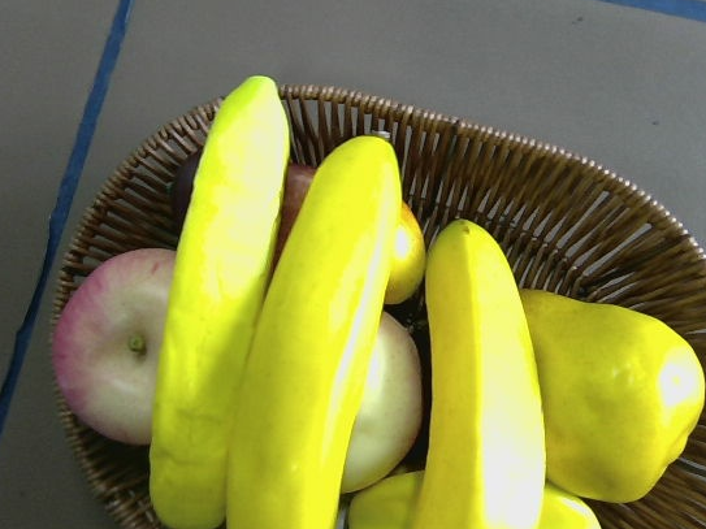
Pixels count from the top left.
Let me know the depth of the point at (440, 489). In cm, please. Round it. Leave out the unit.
21
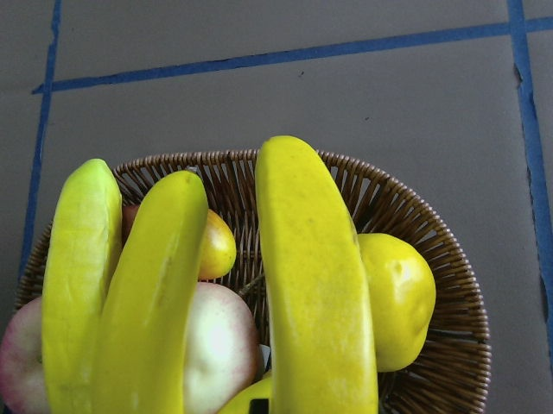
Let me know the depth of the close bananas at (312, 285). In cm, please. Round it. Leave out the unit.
12
